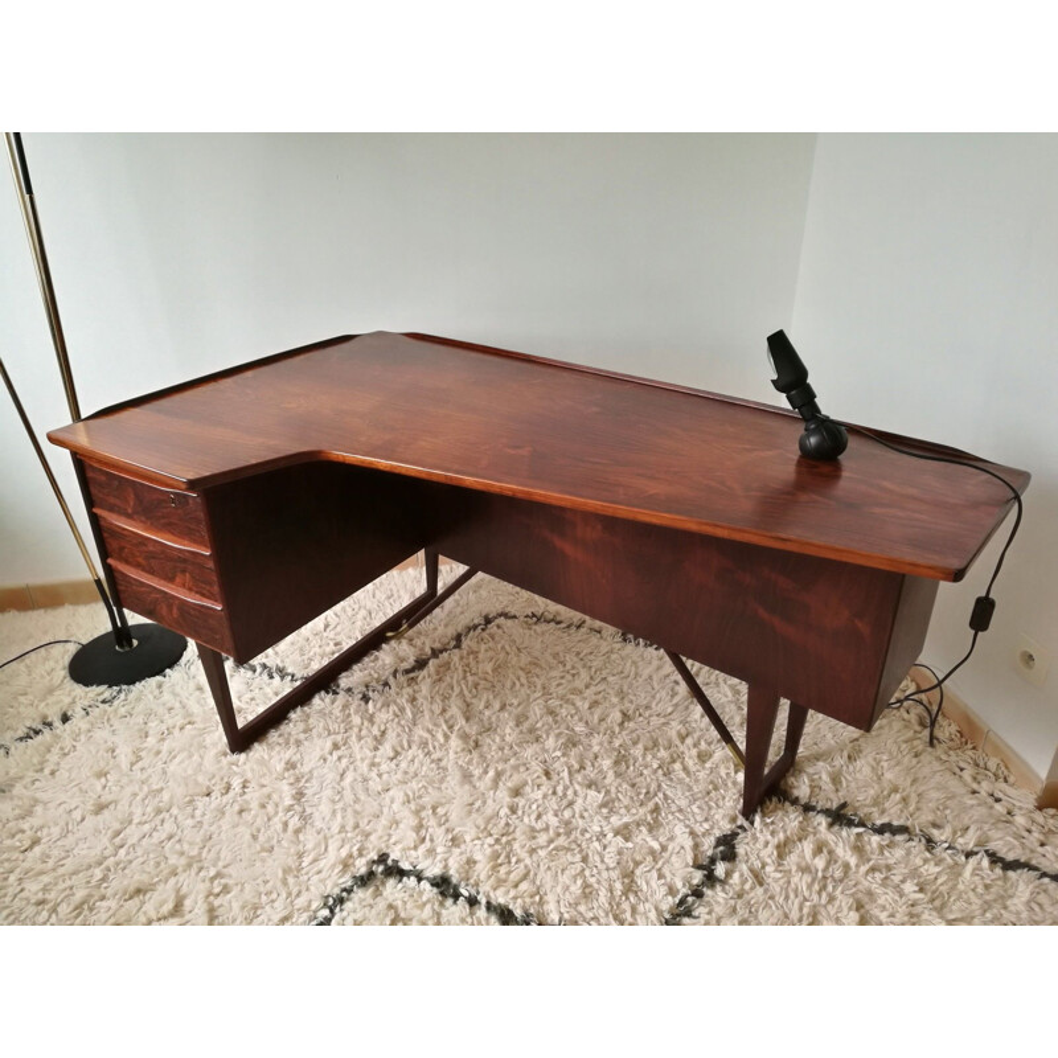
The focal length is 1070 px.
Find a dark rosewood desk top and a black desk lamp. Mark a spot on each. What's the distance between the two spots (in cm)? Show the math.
Dark rosewood desk top: at (558, 445), depth ≈ 173.9 cm
Black desk lamp: at (804, 401), depth ≈ 169.0 cm
Offset across the image ≈ 39.4 cm
Depth offset = 173.9 − 169.0 = 4.9 cm
Distance = √(offset across the image² + depth offset²) = √(39.4² + 4.9²) = 39.7 cm
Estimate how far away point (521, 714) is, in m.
2.16
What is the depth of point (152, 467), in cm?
165.7
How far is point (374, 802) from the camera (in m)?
1.96
